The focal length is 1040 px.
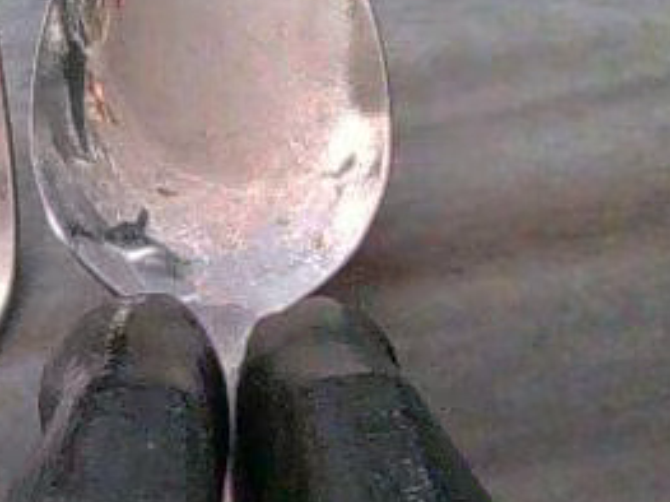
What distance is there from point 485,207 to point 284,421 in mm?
43

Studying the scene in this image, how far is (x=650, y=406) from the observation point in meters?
0.10

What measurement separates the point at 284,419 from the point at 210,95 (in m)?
0.06

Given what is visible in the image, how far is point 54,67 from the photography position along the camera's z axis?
0.427 ft

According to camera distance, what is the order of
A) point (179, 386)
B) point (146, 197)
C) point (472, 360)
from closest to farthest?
1. point (179, 386)
2. point (472, 360)
3. point (146, 197)

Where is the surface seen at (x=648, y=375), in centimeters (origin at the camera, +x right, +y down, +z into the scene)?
(2.8, 1.1, 9.9)

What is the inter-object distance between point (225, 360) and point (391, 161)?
0.097 feet

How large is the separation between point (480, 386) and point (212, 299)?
0.113 feet

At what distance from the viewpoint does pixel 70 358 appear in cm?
10.1

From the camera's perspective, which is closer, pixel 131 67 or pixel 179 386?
pixel 179 386

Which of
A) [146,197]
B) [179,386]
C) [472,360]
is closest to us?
[179,386]

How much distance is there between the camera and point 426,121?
0.406 ft

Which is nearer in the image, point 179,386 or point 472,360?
point 179,386

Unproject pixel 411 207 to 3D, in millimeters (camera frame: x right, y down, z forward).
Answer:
(8, -5, 118)

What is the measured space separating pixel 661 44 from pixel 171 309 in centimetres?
6.5

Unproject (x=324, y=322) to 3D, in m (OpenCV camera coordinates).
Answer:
(-0.001, 0.007, 0.104)

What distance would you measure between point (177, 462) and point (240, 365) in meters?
0.04

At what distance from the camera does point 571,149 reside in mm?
120

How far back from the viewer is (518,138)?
0.12m

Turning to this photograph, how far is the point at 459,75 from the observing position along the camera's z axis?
0.13 meters

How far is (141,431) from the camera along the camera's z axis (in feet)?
0.23

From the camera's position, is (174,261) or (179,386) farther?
(174,261)

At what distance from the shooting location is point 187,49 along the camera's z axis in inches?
5.05
